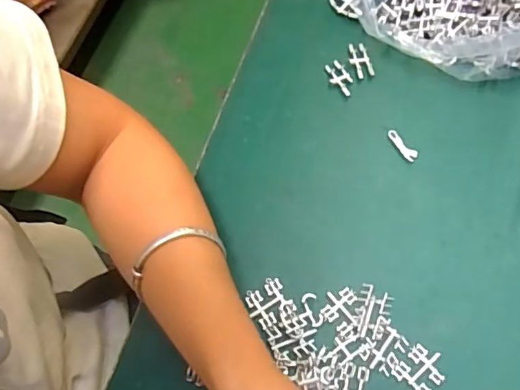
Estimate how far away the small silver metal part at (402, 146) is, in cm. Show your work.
Endpoints: (387, 132), (416, 159)
Actual span ≈ 2.9 cm
Span in the image = √((416 - 387)² + (159 - 132)²) = 40 px
Focal length ≈ 520 px
Depth = focal length × actual span / span in the image = 520 × 2.9 / 40 = 37.7 cm
